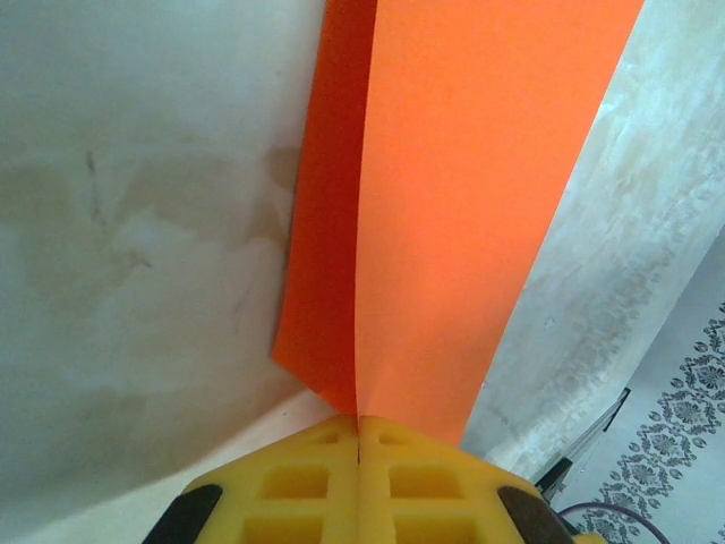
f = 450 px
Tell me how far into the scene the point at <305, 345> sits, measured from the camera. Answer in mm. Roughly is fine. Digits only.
85
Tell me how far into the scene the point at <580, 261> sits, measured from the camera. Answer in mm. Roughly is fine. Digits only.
197
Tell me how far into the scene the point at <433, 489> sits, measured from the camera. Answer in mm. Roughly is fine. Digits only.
72
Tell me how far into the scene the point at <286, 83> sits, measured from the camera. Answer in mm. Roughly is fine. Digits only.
65
